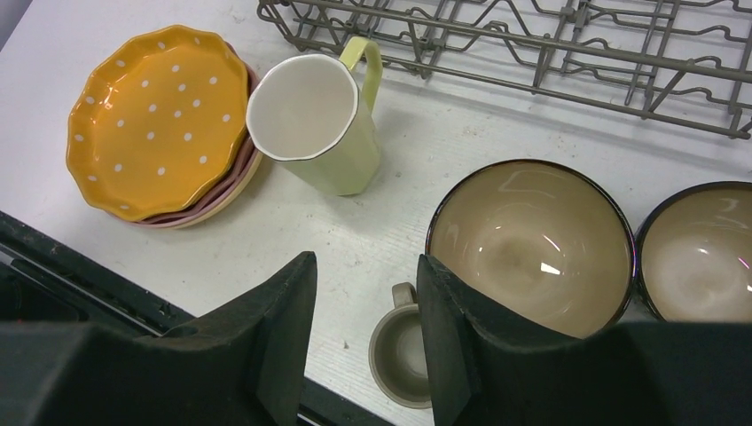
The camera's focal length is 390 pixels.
**To drop the orange dotted plate at 158,114 out of the shot soonest, which way should the camera pan, left or right? Format: JSON**
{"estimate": "right"}

**If I widen the canvas only on the side opposite where the pale yellow mug lies relative to the gripper, do I extend the right or left edge? Format: JSON**
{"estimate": "right"}

